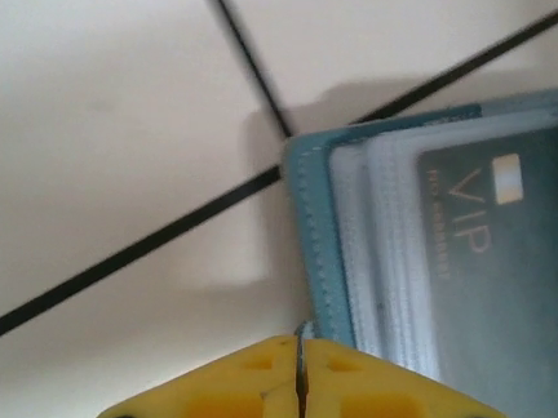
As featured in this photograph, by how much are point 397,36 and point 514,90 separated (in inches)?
1.51

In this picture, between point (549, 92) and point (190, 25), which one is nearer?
point (190, 25)

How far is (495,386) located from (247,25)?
10.5 centimetres

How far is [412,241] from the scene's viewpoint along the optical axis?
112 millimetres

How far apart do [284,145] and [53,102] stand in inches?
2.10

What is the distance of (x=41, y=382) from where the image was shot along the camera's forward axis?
0.390 ft

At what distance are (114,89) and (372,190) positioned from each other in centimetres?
6.2

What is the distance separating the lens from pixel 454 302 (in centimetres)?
11.7

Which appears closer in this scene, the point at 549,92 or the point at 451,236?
the point at 451,236

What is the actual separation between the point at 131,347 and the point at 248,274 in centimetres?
3.2

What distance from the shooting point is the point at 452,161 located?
11.3 cm

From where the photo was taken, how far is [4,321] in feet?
0.378

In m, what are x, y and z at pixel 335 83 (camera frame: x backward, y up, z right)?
(-0.126, 0.032, 0.014)

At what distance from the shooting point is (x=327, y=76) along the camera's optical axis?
0.412 ft

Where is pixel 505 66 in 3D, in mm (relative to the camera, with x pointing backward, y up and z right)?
(-137, 39, 63)

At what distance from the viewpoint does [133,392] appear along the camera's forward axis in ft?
0.407

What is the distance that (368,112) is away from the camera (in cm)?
12.9

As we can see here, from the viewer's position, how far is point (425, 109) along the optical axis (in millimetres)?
133

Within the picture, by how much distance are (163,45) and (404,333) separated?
0.278 ft

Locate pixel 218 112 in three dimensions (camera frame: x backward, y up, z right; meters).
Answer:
(-0.121, 0.023, -0.014)
